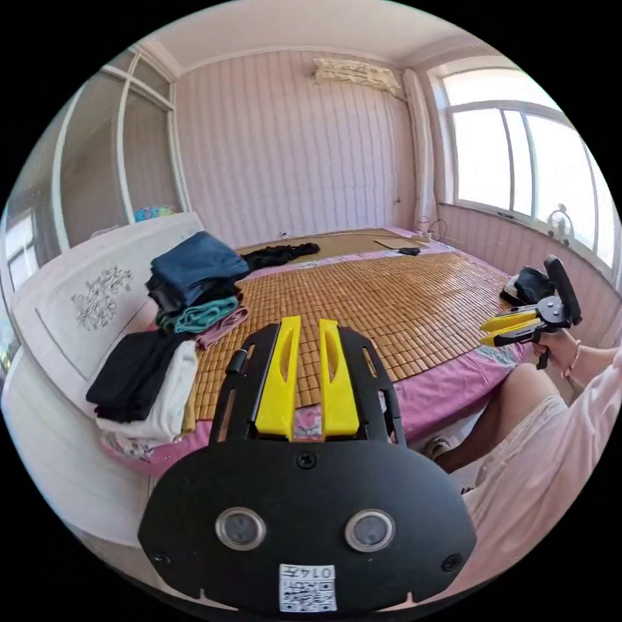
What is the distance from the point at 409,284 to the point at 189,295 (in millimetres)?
1141

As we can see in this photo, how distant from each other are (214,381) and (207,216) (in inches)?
97.42

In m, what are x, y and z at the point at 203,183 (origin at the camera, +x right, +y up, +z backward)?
(-1.474, 1.796, -1.774)

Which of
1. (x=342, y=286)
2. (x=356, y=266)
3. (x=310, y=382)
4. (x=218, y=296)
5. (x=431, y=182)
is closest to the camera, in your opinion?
(x=310, y=382)

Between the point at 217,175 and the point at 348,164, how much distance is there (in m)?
1.831

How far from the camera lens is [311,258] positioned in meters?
1.593

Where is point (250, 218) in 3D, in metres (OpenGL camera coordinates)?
(-0.885, 1.374, -2.240)

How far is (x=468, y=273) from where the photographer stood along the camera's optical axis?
109.5 centimetres

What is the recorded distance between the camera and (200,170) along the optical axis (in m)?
1.659

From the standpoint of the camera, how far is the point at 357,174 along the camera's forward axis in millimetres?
2153

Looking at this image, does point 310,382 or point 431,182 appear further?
point 431,182

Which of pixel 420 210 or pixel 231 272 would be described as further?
pixel 420 210

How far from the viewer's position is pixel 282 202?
2.213 metres

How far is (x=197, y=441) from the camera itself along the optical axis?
1.306ft

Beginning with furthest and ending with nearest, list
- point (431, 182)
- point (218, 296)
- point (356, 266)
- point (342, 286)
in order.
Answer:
point (431, 182) → point (356, 266) → point (342, 286) → point (218, 296)

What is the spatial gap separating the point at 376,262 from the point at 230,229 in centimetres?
206.6

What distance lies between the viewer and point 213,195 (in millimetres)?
1915

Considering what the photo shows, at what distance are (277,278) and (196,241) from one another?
62.1 centimetres

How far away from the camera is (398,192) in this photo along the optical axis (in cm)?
236.8

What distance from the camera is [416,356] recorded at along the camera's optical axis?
22.70 inches

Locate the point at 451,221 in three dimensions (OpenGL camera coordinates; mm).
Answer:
(2106, 1454, -2073)

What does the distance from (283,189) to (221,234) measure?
3.514 ft

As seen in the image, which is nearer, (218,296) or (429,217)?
(218,296)
